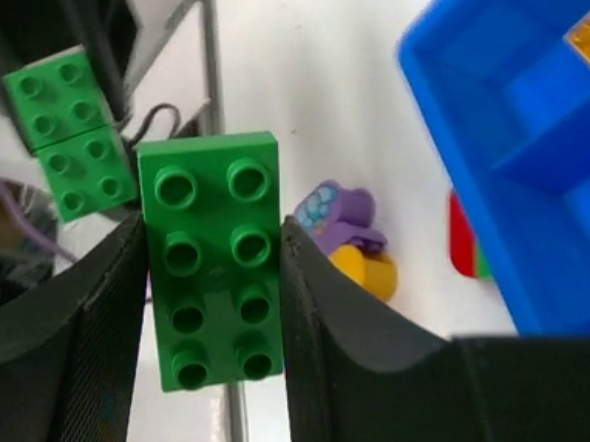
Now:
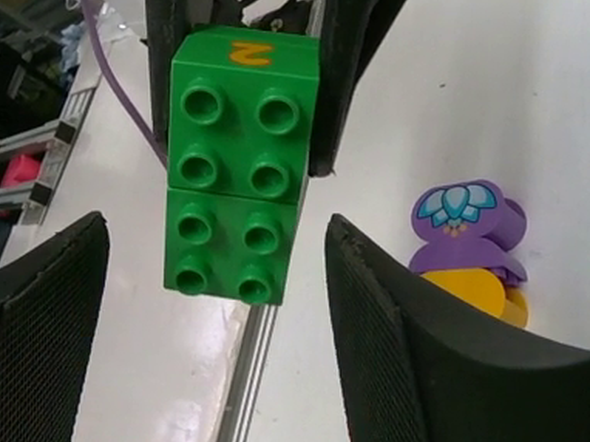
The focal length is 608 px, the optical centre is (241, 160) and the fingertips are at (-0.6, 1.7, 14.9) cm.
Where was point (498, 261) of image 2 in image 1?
[352, 235]
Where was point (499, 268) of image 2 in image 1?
[354, 239]
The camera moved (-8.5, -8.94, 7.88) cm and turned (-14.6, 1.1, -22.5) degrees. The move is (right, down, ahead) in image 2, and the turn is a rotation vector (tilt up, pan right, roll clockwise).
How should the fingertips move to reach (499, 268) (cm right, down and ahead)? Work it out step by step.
Same point in image 1: (354, 239)
Lens distortion: small
Corrected for the turn = (354, 239) rotated by (14.6, -1.1, 22.5) degrees = (333, 122)
Shift in x = 333 - 499 = -166 px
Pixels from centre = 333 - 241 = 92 px
Depth = (focal length * move right - pixels from centre * move ahead) / shift = (608 * (-8.5) - 92 * 7.88) / (-166) = (-5168 - 724.96) / (-166) = -5892.96 / (-166) = 35.5 cm
Right of the camera = (x - centre x) * depth / focal length = (499 - 241) * 35.5 / 608 = 15.1 cm
Down from the camera = (y - centre y) * depth / focal length = (268 - 160) * 35.5 / 608 = 6.3 cm
From the fingertips = (right, down, depth) - fingertips = (15.1, 6.3, 35.5) - (-0.6, 1.7, 14.9) = (15.7, 4.6, 20.6) cm
Between the fingers? no
